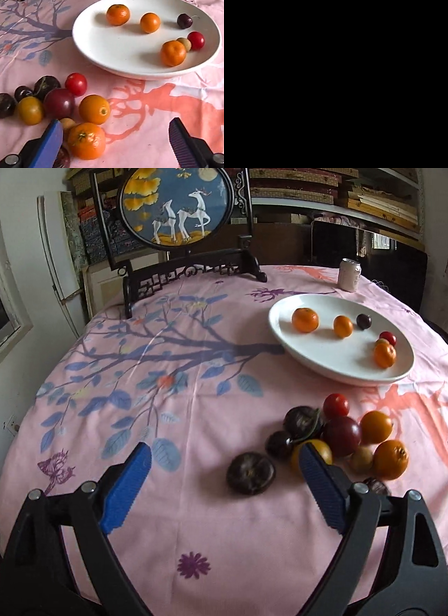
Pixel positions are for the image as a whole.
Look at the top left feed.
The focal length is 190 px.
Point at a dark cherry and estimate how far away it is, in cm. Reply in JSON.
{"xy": [184, 20], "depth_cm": 32.7}
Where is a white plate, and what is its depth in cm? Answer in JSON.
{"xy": [107, 53], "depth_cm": 30.4}
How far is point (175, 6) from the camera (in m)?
0.377
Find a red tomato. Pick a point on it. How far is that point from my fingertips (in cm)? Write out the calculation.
Where the fingertips would meet: at (118, 125), depth ≈ 12.9 cm
Red tomato: at (76, 84), depth ≈ 23.8 cm
Ahead = object depth − fingertip depth = 23.8 − 12.9 = 10.9 cm
Right of the fingertips ≈ -5.3 cm
Down from the fingertips ≈ -2.2 cm
Distance = √(ahead² + right² + down²) = √(10.9² + (-5.3)² + (-2.2)²) = 12.3 cm
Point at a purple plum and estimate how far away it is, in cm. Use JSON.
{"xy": [60, 104], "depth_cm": 21.2}
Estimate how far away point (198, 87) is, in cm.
25.0
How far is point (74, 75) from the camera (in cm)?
24.3
